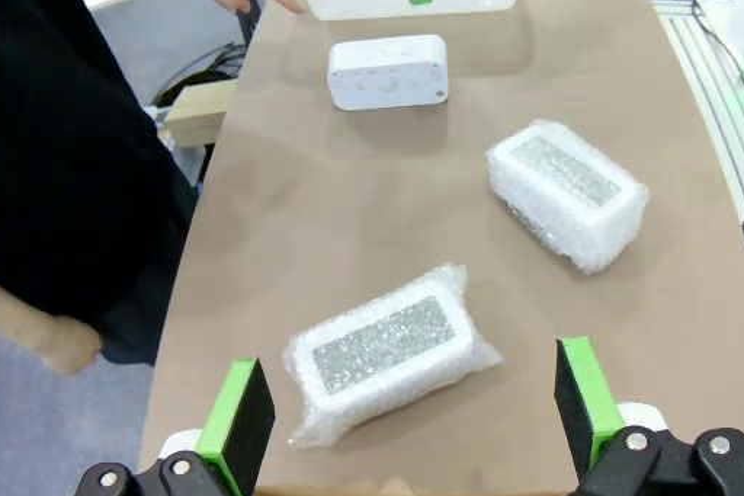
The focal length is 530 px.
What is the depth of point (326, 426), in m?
0.380
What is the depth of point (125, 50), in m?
2.390
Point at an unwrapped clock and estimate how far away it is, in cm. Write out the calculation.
Location: (388, 74)
Edges: (327, 78), (447, 68)
Size in pixels = √((447 - 327)² + (78 - 68)²) = 120 px
Actual size ≈ 13.5 cm
Depth = focal length · actual size / size in pixels = 530 · 13.5 / 120 = 59.6 cm
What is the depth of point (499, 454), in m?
0.397
